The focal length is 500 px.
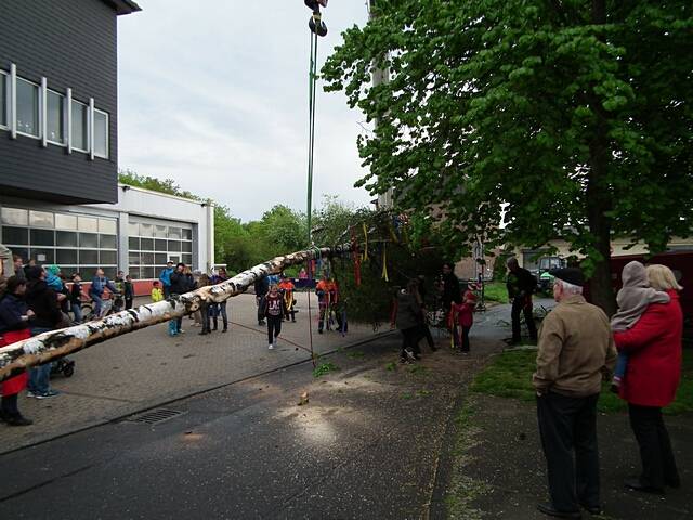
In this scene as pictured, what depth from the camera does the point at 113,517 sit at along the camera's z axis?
386cm

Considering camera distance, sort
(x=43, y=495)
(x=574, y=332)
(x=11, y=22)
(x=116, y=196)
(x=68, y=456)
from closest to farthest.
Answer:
(x=574, y=332)
(x=43, y=495)
(x=68, y=456)
(x=11, y=22)
(x=116, y=196)

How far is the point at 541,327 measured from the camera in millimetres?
3820

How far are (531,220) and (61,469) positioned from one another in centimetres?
631

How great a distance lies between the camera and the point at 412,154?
27.2ft

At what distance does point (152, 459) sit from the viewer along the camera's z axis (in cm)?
505

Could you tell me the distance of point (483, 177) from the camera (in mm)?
6746

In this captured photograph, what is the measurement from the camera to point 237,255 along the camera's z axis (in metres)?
54.0

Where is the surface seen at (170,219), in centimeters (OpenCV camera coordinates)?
(-996, -230, 2856)

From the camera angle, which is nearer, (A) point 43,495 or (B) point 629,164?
(A) point 43,495

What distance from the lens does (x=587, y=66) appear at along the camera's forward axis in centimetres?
591

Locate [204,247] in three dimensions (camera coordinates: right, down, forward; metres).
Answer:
(-8.87, -0.78, 31.44)

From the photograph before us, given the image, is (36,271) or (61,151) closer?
(36,271)

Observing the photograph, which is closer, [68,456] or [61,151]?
[68,456]

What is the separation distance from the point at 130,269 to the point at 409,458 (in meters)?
23.8

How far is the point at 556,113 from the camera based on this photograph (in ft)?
22.1

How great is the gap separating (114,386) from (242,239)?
1930 inches

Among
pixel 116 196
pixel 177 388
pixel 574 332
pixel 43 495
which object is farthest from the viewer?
pixel 116 196

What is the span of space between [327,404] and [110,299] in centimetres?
1125

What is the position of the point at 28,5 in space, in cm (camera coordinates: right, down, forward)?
(-1069, -854, 1697)

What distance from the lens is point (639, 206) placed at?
6.66 meters

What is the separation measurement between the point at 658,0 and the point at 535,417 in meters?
5.53

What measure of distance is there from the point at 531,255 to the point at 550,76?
275 cm
